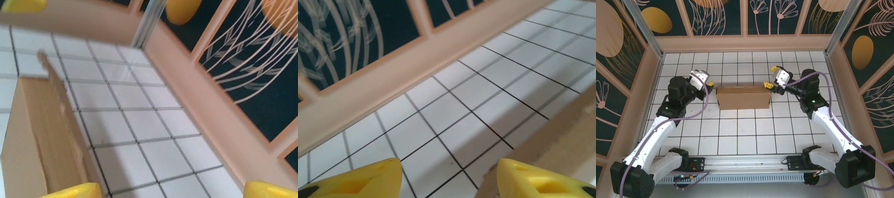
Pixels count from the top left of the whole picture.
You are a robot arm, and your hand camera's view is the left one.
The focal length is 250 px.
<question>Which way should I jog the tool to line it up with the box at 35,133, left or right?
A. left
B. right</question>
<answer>A</answer>
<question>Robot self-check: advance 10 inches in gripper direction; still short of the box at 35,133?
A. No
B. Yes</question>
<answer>A</answer>
